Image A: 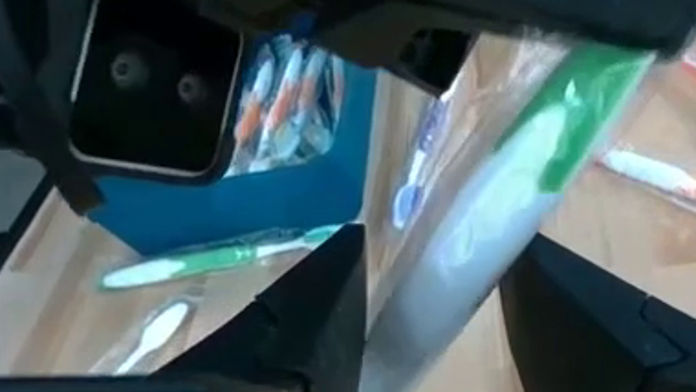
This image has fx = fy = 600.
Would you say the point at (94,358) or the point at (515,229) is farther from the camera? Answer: the point at (94,358)
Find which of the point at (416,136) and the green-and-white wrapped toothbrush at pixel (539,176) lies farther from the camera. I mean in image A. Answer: the point at (416,136)
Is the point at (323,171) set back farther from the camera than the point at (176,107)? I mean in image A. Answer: yes
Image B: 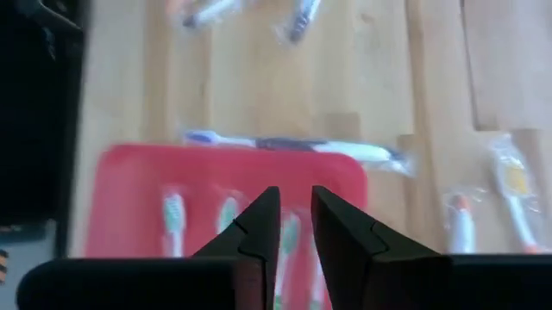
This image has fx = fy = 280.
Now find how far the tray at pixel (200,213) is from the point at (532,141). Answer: 27cm
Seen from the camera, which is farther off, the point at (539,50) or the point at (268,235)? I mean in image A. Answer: the point at (268,235)
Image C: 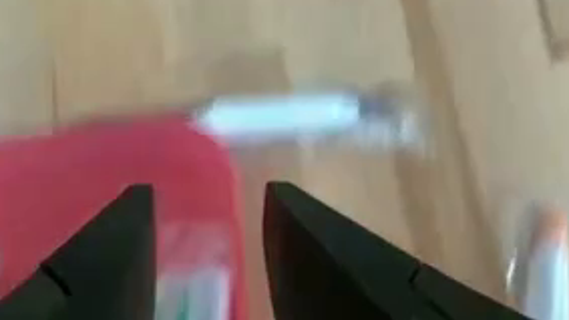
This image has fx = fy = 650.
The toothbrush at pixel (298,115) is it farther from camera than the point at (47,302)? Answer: yes
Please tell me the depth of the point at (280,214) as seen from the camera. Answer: 10cm
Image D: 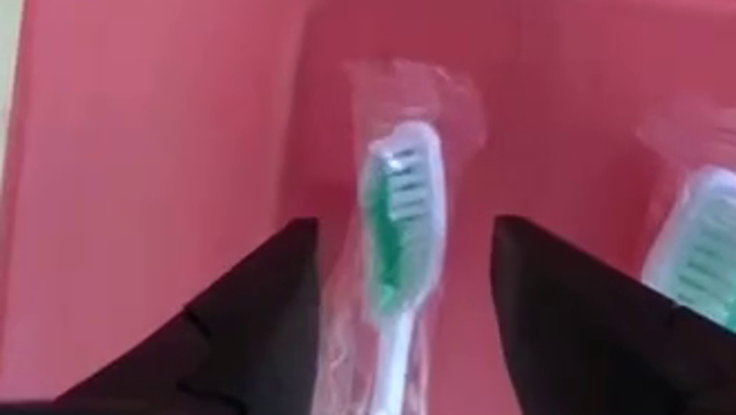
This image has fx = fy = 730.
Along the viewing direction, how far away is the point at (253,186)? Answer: 13cm
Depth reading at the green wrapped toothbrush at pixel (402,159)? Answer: 12cm
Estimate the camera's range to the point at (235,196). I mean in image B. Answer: 24cm
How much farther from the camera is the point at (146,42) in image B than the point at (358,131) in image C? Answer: 5cm
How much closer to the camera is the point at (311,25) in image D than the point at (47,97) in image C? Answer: 11cm
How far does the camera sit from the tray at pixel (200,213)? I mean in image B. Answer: 25cm
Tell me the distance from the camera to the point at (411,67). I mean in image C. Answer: 24cm
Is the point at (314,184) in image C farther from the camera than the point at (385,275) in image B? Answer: yes
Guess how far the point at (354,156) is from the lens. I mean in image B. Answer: 23cm
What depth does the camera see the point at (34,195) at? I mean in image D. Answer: 8cm
